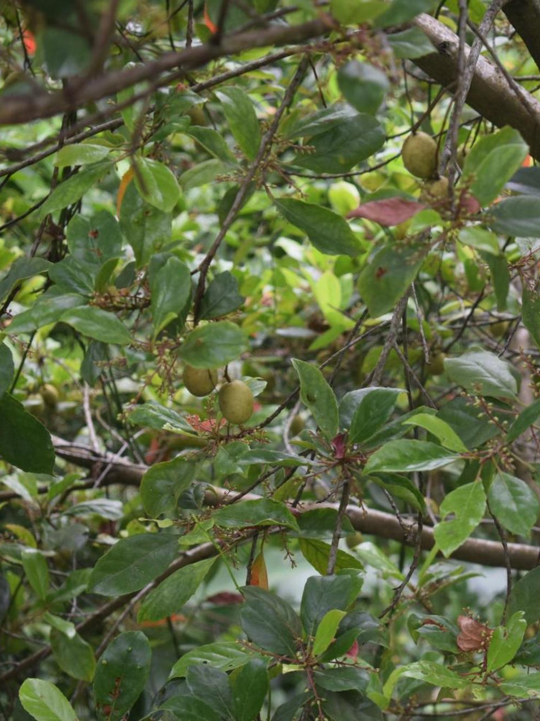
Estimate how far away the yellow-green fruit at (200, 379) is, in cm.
192.8
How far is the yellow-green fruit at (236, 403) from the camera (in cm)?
194.0
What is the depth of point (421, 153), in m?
1.896
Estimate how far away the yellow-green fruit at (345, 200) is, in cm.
286.6
